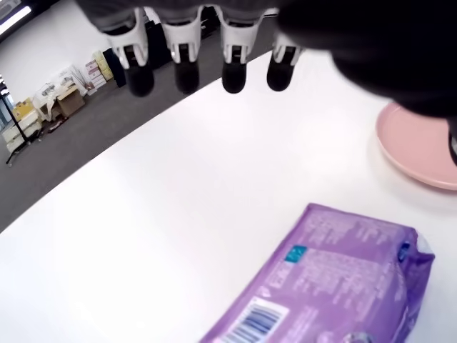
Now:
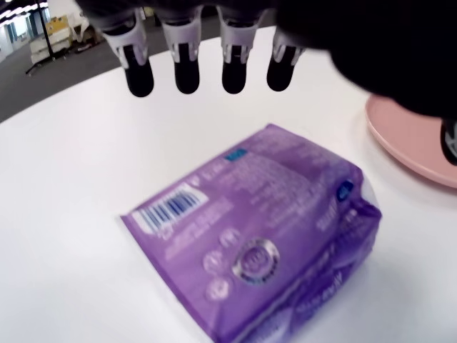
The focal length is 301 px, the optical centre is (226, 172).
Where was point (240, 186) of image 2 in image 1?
[317, 290]
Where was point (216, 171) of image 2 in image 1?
[284, 278]
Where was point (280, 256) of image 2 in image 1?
[373, 338]
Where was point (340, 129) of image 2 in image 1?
[357, 165]
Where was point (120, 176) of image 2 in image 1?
[159, 279]
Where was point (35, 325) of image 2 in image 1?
out of view
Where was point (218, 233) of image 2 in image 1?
[313, 340]
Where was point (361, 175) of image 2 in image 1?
[416, 234]
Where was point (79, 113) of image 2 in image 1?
[83, 212]
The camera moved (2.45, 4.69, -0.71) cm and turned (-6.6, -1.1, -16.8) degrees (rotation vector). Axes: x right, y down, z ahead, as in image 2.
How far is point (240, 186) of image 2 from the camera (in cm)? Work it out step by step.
Same point in image 1: (317, 290)
Lens distortion: too large to triangulate
Depth ≈ 14.8 cm
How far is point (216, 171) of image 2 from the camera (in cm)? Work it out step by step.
Same point in image 1: (284, 278)
Lens distortion: too large to triangulate
Depth ≈ 16.6 cm
